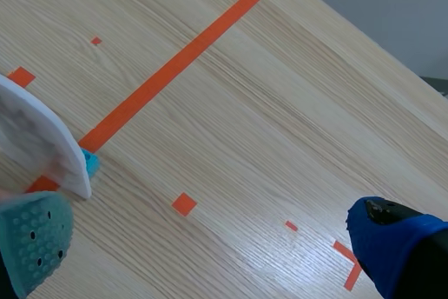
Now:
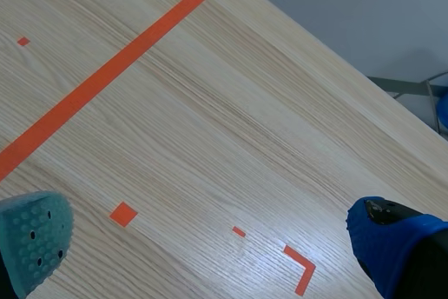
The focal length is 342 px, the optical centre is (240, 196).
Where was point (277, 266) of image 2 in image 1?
[327, 260]
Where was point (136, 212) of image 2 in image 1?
[196, 203]
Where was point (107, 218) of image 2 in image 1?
[169, 207]
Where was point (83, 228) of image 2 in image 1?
[148, 215]
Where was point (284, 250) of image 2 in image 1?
[334, 246]
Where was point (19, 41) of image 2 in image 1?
[92, 41]
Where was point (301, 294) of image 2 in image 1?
[350, 288]
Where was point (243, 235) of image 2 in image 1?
[295, 230]
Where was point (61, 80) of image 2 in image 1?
[128, 77]
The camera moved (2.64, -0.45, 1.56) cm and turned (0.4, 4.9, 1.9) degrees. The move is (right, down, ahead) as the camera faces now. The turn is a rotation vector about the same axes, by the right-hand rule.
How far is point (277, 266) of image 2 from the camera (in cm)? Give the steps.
Match in image 1: (327, 260)
Lens distortion: small
Corrected for the turn = (327, 260) rotated by (-0.4, -4.9, -1.9) degrees = (299, 259)
Disparity in x = 299 − 277 = 22 px
Pixels from centre = 299 − 240 = 59 px
Depth = (focal length × move right − pixels from centre × move ahead) ÷ disparity = (342 × 2.64 − 59 × 1.56) ÷ 22 = (902.88 − 92.04) ÷ 22 = 810.84 ÷ 22 = 36.9 cm
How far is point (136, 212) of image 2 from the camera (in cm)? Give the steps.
Match in image 1: (196, 203)
Lens distortion: small
Corrected for the turn = (196, 203) rotated by (-0.4, -4.9, -1.9) degrees = (166, 207)
Disparity in x = 166 − 136 = 30 px
Pixels from centre = 166 − 240 = -74 px
Depth = (focal length × move right − pixels from centre × move ahead) ÷ disparity = (342 × 2.64 − (-74) × 1.56) ÷ 30 = (902.88 − (-115.44)) ÷ 30 = 1018.32 ÷ 30 = 33.9 cm
